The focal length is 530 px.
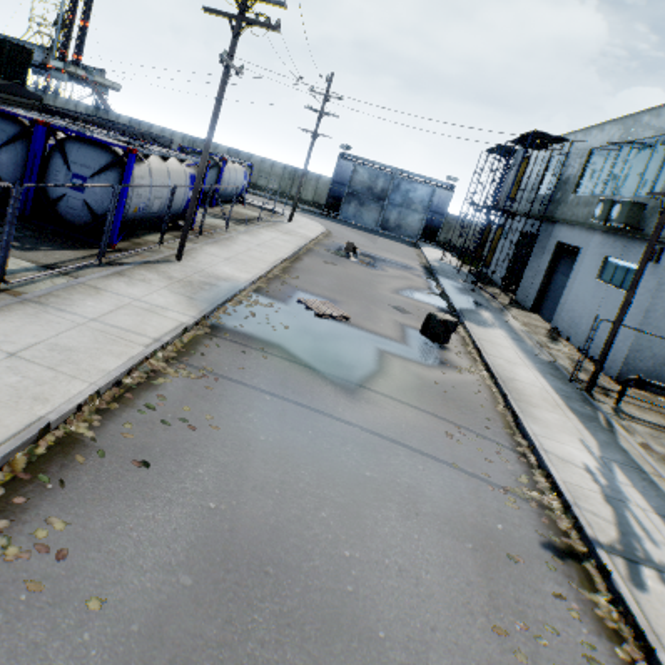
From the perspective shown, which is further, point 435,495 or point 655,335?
point 655,335

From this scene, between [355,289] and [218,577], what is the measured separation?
54.2ft

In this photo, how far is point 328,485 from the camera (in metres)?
7.98

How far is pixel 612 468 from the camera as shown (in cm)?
1162

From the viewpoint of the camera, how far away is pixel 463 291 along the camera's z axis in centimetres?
2891

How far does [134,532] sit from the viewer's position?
589 cm

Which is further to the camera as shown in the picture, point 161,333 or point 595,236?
point 595,236

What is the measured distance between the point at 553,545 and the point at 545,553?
37 centimetres

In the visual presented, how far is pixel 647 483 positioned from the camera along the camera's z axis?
37.6 feet

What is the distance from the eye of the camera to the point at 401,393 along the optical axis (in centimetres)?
1235

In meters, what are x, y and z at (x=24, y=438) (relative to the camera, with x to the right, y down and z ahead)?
(-3.68, 1.24, 6.31)

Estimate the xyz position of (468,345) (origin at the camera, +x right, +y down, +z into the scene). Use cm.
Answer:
(454, 31, 1869)

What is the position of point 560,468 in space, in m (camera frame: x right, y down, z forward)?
(4.21, 2.45, 10.75)

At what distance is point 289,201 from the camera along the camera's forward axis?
52.3 meters

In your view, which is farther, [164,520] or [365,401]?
[365,401]

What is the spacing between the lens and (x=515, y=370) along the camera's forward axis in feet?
54.6

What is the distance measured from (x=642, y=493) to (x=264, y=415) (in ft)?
23.8

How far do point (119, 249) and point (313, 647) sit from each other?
13.0 meters

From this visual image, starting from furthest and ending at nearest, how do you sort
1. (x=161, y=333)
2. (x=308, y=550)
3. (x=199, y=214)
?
(x=199, y=214), (x=161, y=333), (x=308, y=550)

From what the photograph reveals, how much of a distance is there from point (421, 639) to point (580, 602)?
268cm

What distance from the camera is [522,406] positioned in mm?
13521

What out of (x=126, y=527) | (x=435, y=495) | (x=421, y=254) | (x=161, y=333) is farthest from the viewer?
(x=421, y=254)

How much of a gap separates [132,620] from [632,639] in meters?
5.77
